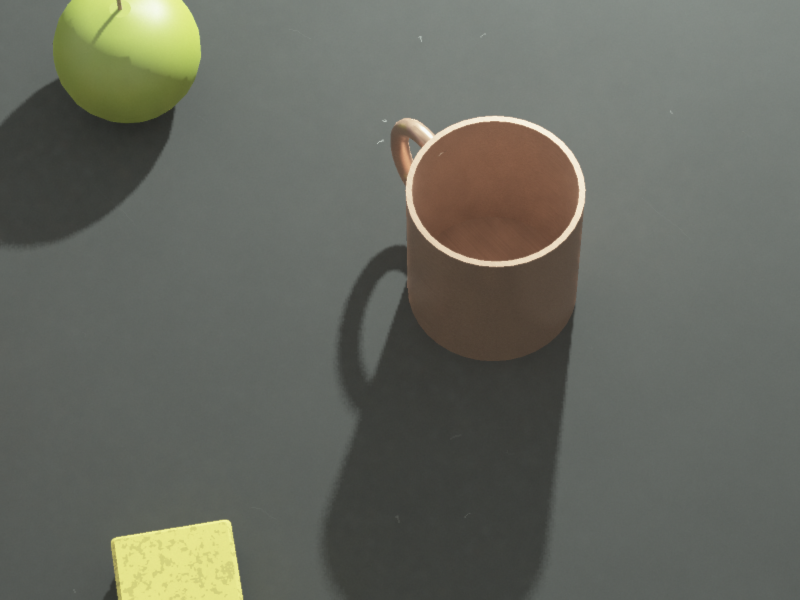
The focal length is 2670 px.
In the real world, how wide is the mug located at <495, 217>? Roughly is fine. My estimate is 0.1 meters.
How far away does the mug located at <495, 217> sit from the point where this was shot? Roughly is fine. I'd say 1.4 meters.
